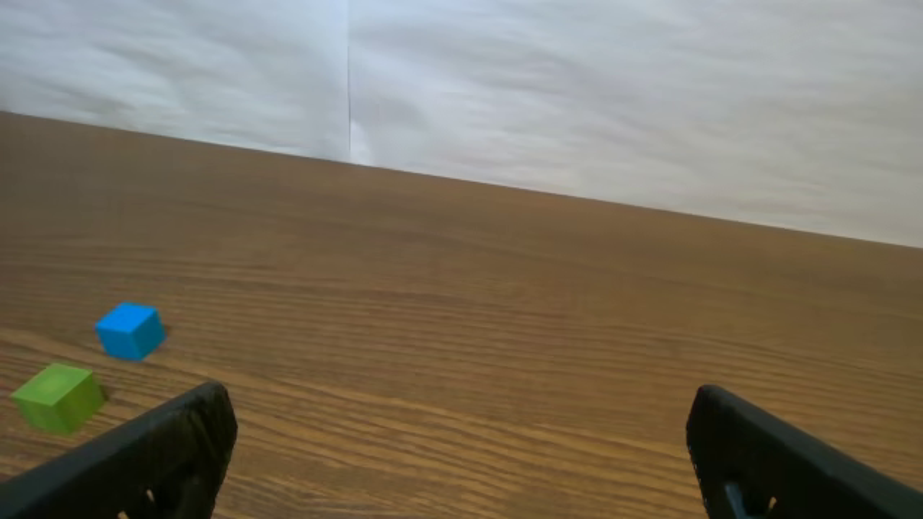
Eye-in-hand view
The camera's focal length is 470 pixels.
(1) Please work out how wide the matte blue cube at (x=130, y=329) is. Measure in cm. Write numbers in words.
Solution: four centimetres
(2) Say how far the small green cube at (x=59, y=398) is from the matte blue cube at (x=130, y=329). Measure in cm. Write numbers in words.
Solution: six centimetres
